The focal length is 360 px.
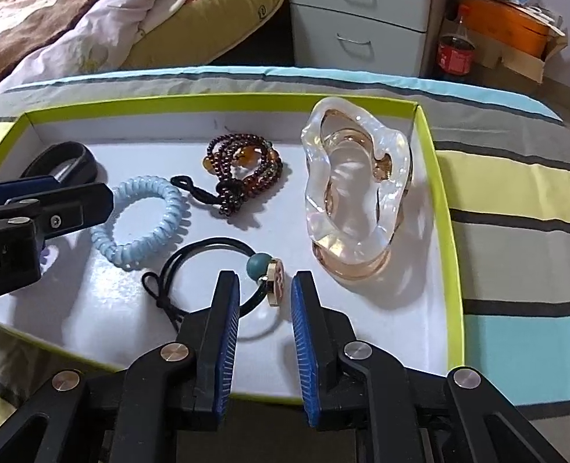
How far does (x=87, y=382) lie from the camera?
0.219 feet

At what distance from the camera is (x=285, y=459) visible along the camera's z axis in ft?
0.403

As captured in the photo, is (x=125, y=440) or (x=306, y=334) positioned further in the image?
(x=306, y=334)

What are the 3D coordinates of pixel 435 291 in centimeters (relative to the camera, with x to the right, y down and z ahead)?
(6.5, 2.7, 14.4)

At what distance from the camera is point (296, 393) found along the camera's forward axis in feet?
0.446

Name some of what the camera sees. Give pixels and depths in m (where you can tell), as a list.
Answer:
- teal bead (260,266): 0.155 m
- light blue spiral hair tie (143,228)
- black wristband (61,158): 0.212 m
- dark beaded bracelet (248,170)

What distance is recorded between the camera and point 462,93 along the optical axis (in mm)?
232

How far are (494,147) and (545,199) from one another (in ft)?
0.163

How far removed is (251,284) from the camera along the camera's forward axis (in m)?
0.164

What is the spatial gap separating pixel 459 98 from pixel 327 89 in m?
0.101

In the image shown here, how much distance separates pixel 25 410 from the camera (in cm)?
5.1

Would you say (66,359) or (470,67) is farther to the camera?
(470,67)

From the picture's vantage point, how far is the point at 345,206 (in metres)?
0.183

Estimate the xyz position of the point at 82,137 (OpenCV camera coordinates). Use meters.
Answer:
(-0.145, -0.065, 0.221)

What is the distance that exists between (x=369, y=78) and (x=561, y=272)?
18.7 cm

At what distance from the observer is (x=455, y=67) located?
0.804 m

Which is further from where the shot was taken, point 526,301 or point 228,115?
point 228,115

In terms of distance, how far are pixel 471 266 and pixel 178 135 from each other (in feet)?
0.611
